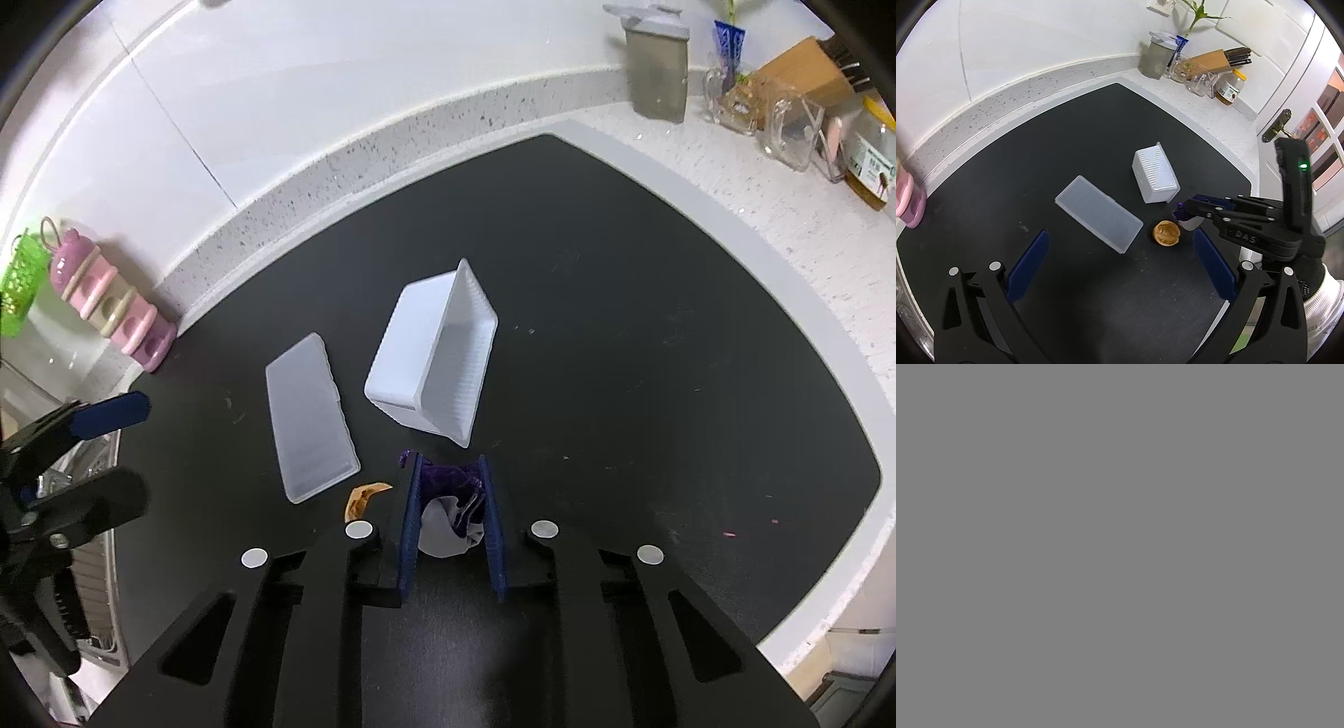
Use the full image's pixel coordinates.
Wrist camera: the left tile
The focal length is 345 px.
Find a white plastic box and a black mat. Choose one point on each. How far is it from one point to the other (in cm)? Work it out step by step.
White plastic box: pixel (434, 359), depth ≈ 14.6 cm
Black mat: pixel (645, 364), depth ≈ 15.9 cm
Difference in the image plane ≈ 10.8 cm
Depth difference = 15.9 - 14.6 = 1.3 cm
Straight-line distance = sqrt(difference in the image plane^2 + depth difference^2) = sqrt(10.8^2 + 1.3^2) = 10.9 cm
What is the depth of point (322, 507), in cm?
17.2
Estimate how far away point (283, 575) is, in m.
0.07
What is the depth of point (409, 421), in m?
0.16
